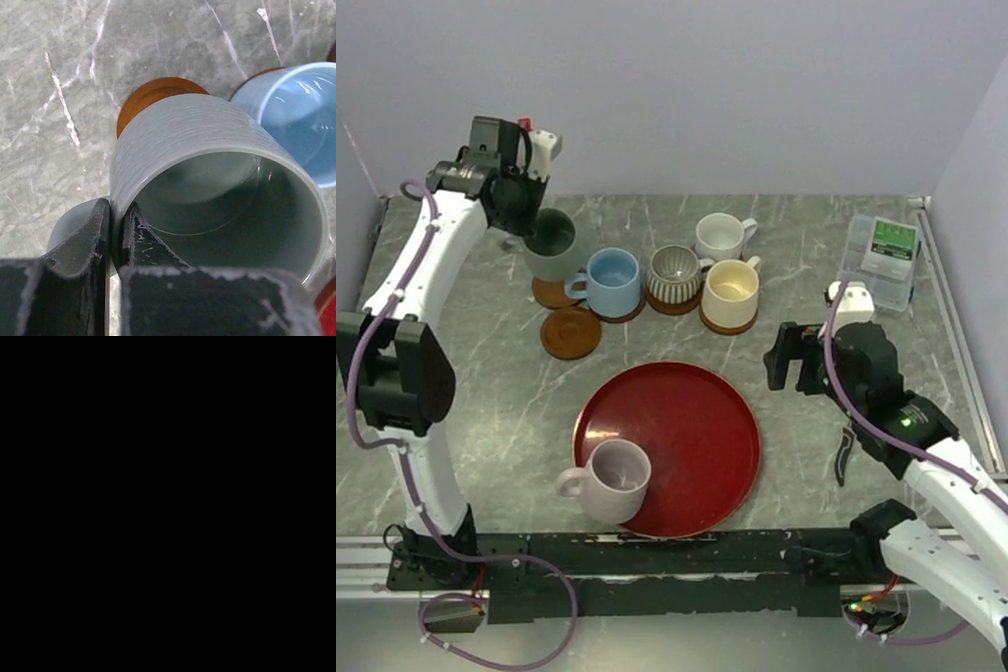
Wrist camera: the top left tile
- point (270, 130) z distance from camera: 12 inches.
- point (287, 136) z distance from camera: 12 inches.
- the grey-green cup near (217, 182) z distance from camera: 7 inches.
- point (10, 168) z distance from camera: 13 inches.
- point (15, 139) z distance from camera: 13 inches.
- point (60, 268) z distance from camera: 3 inches.
